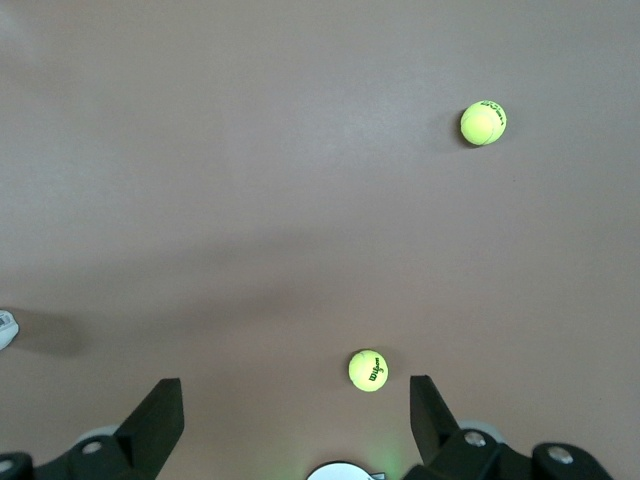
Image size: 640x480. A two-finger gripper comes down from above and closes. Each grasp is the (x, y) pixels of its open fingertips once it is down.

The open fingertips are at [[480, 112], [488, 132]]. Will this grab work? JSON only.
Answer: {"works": false, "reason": "too_narrow"}

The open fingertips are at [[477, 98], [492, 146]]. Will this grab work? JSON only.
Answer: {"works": true}

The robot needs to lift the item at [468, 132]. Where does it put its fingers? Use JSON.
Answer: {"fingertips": [[474, 96], [485, 150]]}

